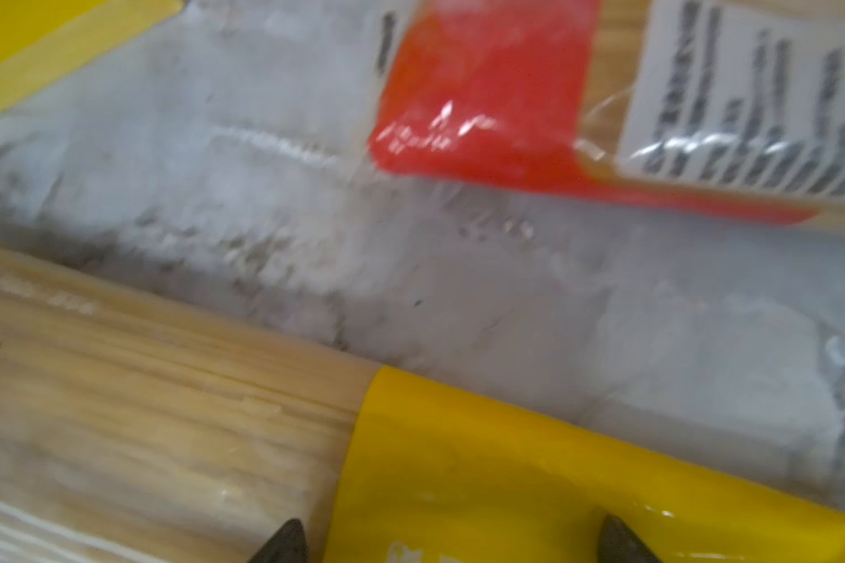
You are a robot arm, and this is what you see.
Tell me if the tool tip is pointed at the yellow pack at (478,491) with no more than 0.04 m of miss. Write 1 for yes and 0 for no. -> 1
